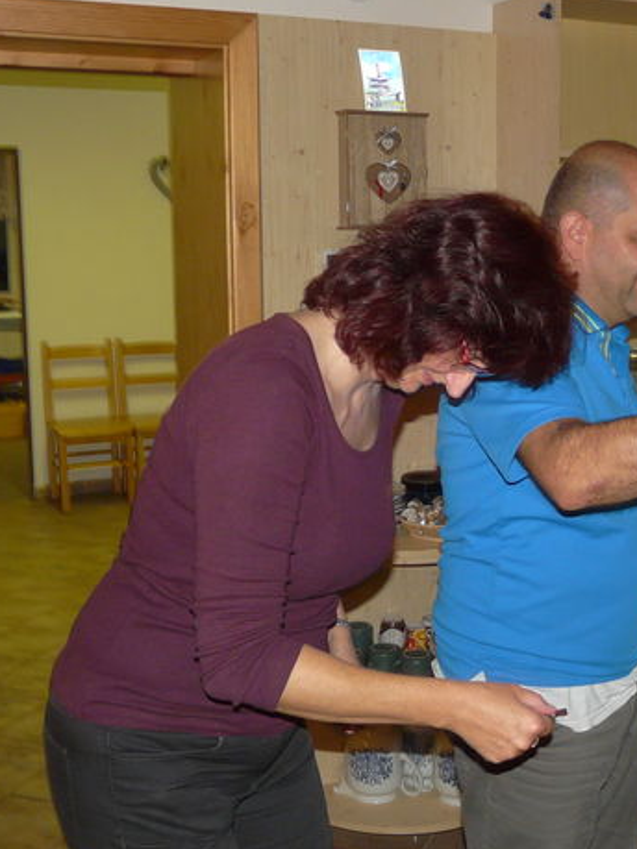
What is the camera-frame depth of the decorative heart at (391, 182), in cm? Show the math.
Edge pixels: (365, 177), (411, 177)
Actual size across the line of sight: about 11.5 cm
Size in the image = 411 - 365 = 46 px
Focal length: about 1200 px
Depth = focal length * actual size / size in the image = 1200 * 11.5 / 46 = 300.0 cm
